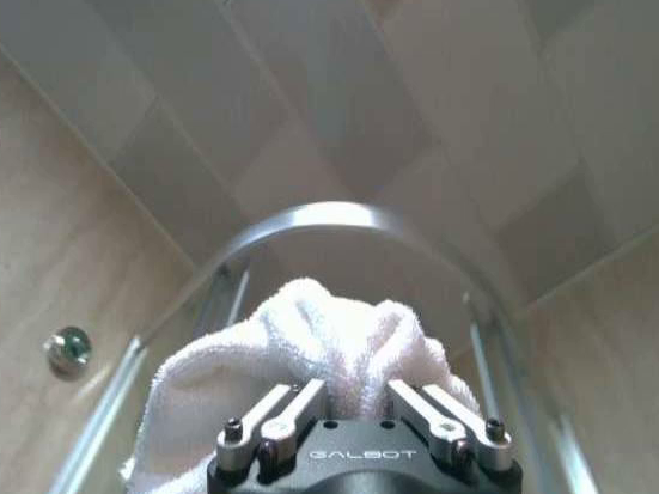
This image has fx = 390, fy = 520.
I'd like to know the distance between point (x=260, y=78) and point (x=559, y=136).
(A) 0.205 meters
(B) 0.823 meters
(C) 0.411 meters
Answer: B
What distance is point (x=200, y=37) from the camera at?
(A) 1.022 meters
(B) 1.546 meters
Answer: A
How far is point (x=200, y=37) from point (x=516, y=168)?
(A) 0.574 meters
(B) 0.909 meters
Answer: B
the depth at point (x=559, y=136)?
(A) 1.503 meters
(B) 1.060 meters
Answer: B
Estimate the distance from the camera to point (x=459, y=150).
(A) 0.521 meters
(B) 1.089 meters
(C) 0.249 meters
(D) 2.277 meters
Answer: B
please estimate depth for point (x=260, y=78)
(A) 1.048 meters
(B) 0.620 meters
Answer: A
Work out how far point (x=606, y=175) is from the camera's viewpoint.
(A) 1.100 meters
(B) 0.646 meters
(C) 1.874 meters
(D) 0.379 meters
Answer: A
